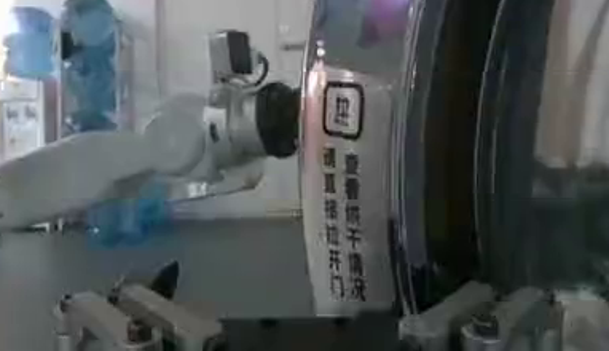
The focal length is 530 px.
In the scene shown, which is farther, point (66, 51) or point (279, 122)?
point (66, 51)

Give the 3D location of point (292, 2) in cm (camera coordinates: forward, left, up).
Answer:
(387.6, 9.4, 129.0)

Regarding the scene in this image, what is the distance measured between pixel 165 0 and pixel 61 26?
33.86 inches

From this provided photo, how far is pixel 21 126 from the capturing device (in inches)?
122.15

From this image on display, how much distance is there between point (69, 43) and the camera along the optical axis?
316.7cm

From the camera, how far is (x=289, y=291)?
210.2 cm

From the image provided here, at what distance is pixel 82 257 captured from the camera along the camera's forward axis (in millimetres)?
2566

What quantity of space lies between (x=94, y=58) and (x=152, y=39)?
653 mm

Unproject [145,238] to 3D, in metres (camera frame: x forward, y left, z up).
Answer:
(3.058, 0.931, -0.365)

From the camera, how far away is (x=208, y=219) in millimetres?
3807

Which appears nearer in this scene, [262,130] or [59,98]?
[262,130]

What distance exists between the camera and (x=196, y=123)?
1.560 ft

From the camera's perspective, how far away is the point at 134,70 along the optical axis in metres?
3.758

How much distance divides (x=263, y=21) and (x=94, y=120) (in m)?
1.449

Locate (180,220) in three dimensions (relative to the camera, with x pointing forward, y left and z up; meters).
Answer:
(3.685, 0.873, -0.315)

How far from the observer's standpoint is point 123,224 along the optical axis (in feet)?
9.647

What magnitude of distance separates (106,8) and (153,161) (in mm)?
3112

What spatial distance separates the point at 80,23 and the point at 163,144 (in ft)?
10.084

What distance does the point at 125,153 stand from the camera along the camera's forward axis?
0.498 metres

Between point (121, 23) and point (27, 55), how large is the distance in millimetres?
805
